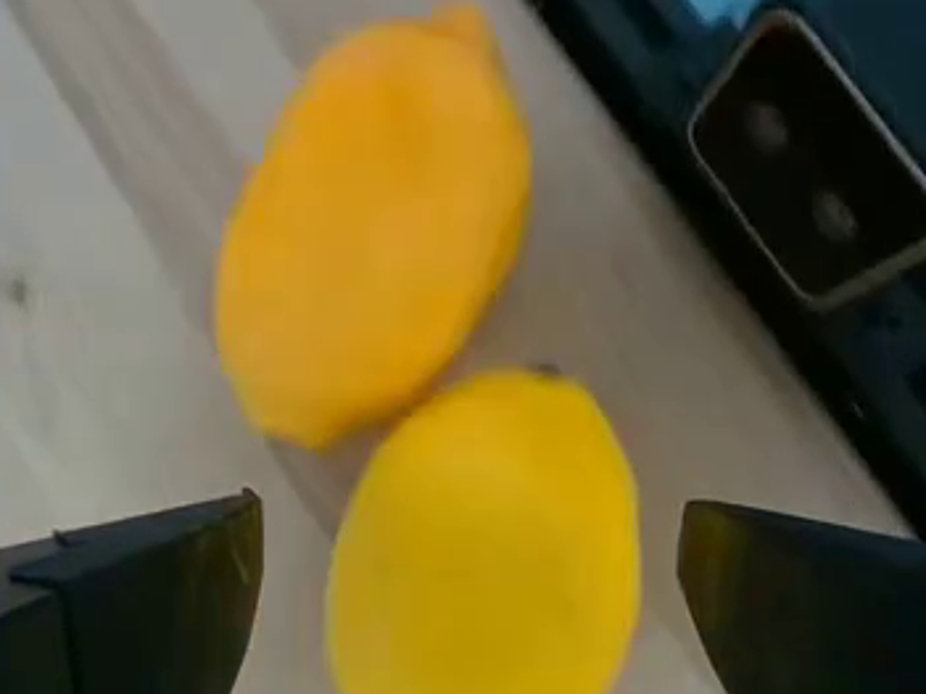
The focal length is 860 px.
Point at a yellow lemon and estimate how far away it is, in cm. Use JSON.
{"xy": [481, 595], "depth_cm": 12.7}
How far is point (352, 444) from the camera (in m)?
0.174
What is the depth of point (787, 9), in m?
0.125
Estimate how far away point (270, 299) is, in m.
0.141
